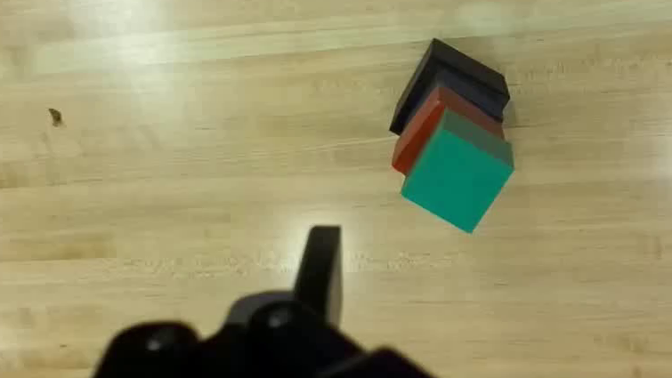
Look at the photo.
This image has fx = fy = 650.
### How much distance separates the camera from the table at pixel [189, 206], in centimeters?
About 63 centimeters from the camera.

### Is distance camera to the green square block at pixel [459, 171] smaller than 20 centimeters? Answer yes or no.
no

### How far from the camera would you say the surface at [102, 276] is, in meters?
Approximately 0.68 meters.

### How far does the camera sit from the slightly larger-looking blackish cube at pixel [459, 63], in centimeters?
Depth: 48 centimeters.

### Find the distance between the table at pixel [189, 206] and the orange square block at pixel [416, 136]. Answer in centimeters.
They're about 30 centimeters apart.

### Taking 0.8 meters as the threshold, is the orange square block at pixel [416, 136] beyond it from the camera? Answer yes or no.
no

